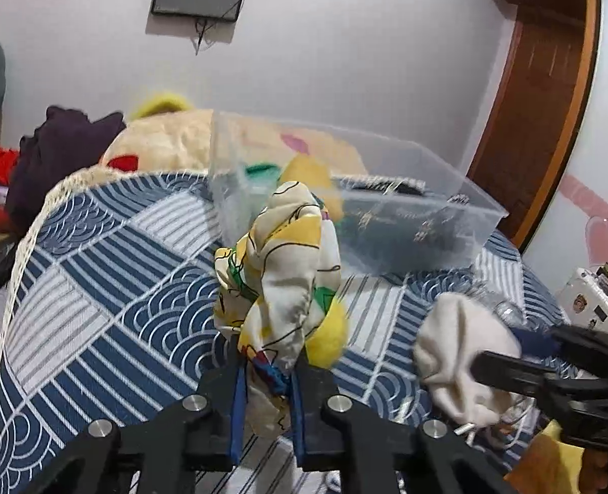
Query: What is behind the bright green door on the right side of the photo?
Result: The door on the right is brown, not bright green, and what is behind it can't be seen.
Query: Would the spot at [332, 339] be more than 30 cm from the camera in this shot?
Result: No
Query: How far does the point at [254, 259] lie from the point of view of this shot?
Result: 10.6 cm
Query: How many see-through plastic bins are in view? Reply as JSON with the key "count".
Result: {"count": 1}
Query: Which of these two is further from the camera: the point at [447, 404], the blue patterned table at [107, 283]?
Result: The blue patterned table at [107, 283]
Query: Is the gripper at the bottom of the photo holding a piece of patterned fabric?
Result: Yes, it is.
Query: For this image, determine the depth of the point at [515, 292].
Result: 28.5 cm
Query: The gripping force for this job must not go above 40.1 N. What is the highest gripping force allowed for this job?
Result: 40.1 N
